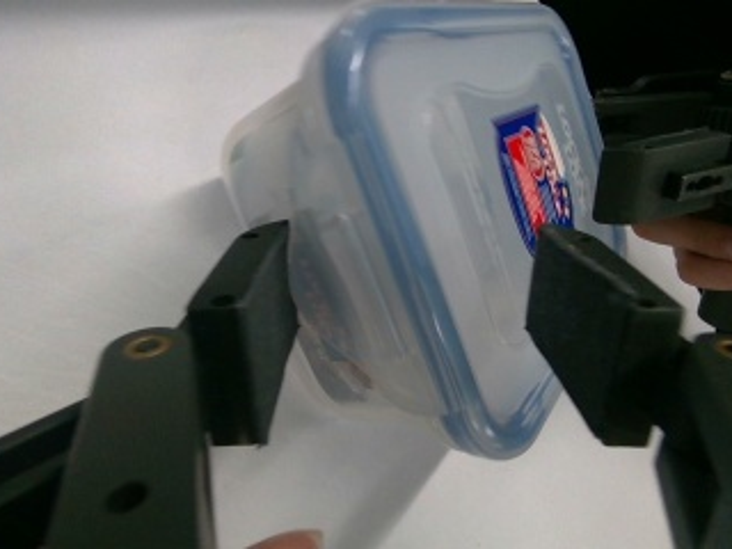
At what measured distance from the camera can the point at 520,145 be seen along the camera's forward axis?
135mm

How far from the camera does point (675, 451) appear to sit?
6.8 centimetres

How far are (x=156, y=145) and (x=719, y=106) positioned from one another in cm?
20.9

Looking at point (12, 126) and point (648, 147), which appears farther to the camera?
point (648, 147)

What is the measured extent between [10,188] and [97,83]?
0.04 m

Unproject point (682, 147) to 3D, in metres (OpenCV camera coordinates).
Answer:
(0.094, -0.038, 0.143)

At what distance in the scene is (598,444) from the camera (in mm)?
212

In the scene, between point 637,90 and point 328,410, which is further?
point 637,90

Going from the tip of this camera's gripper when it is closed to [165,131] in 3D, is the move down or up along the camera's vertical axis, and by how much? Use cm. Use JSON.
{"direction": "up", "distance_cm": 3.3}

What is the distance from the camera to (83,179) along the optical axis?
4.43 inches

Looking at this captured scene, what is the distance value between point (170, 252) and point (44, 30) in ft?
0.20

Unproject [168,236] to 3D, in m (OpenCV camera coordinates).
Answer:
(-0.047, -0.009, 0.120)

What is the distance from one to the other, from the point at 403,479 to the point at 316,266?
7.5 centimetres

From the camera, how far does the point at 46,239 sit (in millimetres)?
104

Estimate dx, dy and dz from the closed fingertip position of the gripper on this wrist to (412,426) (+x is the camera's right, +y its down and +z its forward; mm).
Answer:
(6, 50, 40)

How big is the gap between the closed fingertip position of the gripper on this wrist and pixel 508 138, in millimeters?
50

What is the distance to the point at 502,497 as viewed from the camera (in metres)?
0.16

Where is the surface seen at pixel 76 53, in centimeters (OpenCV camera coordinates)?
(-7.0, -5.4, 12.2)

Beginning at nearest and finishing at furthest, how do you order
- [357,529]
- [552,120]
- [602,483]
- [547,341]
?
[547,341]
[357,529]
[552,120]
[602,483]

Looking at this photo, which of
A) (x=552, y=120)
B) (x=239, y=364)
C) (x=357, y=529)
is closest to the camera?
(x=239, y=364)

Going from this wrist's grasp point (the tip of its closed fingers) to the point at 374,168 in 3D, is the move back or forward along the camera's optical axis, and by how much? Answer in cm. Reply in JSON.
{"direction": "back", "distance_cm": 2.1}

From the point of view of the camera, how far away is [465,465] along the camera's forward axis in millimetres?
157

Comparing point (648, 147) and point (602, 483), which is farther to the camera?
point (602, 483)

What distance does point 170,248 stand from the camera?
4.72 inches

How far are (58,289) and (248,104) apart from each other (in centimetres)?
7.9

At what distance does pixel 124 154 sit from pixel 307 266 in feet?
0.19

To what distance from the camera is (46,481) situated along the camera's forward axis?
2.41 inches
